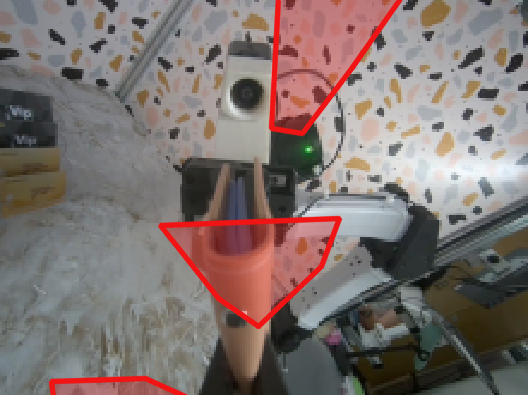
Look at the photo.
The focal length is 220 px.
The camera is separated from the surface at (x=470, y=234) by 27 inches.
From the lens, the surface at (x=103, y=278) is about 13 inches away.
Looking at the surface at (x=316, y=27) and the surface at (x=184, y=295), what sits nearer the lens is the surface at (x=184, y=295).
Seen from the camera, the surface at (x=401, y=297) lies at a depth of 32 inches.
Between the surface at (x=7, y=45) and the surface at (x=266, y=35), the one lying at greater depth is the surface at (x=266, y=35).
